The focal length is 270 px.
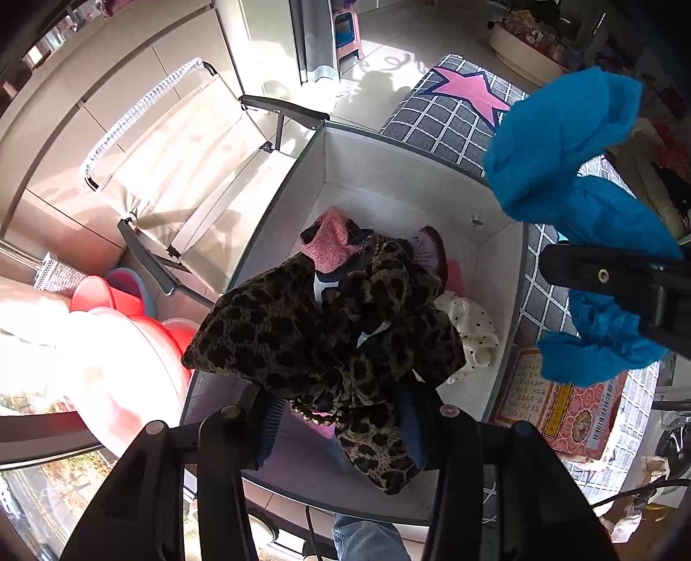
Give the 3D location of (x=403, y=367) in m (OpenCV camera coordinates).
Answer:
(0.023, 0.026, 0.089)

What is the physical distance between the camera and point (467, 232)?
266 mm

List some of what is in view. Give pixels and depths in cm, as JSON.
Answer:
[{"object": "leopard-print cloth", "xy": [320, 332], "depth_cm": 9.0}, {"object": "grey storage box", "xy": [298, 190], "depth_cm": 21.6}]

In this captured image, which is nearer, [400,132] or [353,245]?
[353,245]

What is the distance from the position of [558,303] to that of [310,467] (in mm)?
354

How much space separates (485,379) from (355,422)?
0.137m

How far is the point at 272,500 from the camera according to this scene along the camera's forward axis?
0.634 metres

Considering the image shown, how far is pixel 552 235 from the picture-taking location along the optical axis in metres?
0.285

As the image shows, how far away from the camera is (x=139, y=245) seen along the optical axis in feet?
1.368

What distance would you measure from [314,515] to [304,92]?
1.800 m

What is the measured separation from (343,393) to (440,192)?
8.65 inches

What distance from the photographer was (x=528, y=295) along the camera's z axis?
0.873 feet

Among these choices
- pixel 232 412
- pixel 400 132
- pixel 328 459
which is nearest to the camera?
pixel 232 412

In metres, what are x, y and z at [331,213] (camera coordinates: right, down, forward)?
(-0.007, -0.073, 0.232)

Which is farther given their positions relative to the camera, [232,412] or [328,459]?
[328,459]

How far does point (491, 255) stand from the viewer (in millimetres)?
240

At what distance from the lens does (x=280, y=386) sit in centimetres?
8.3

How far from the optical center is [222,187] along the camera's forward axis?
0.652m
